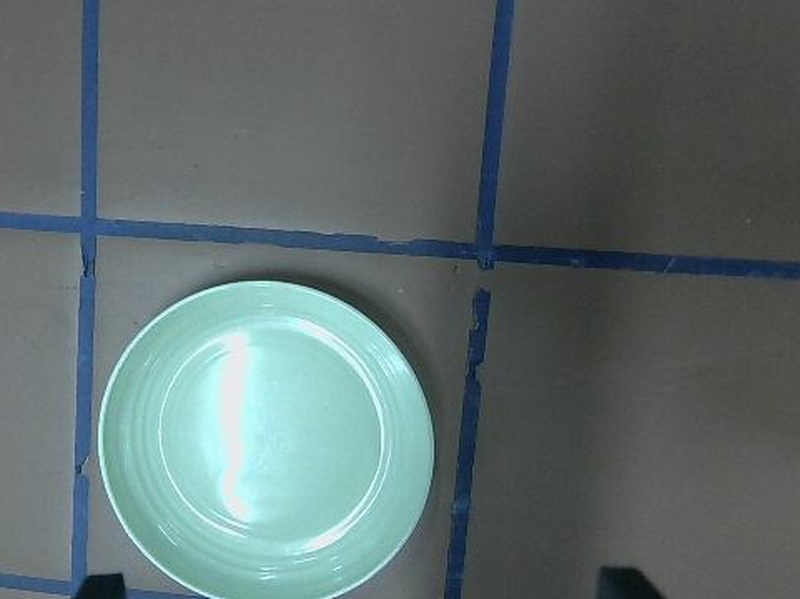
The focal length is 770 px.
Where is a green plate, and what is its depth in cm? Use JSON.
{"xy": [266, 445], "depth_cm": 48.4}
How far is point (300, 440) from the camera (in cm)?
48.1
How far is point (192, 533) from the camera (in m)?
0.493
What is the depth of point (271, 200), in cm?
46.7
